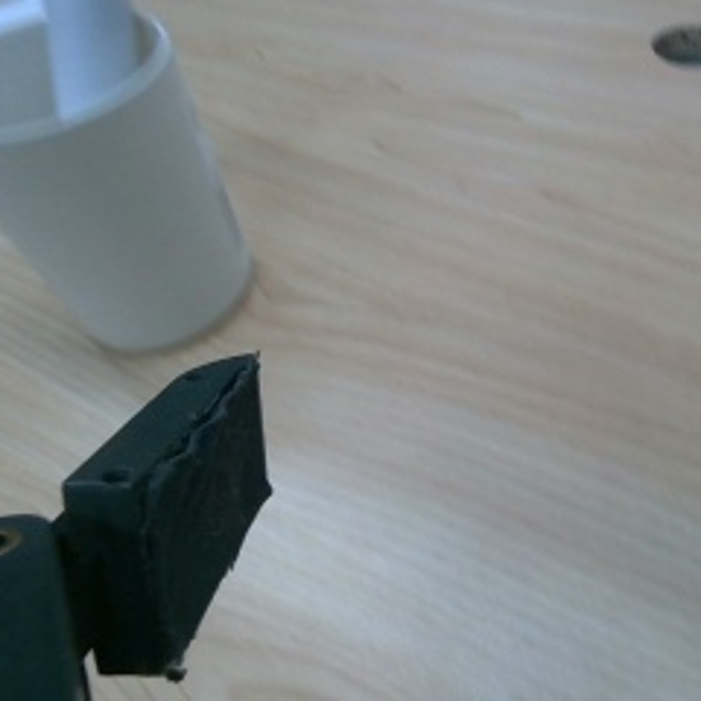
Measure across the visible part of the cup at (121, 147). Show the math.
Actual size ≈ 7.3 cm
Endpoints: (13, 240), (186, 92)
Size in the image = √((186 - 13)² + (240 - 92)²) = 228 px
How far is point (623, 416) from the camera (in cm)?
20.9
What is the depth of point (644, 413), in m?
0.21
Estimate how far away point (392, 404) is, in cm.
21.9
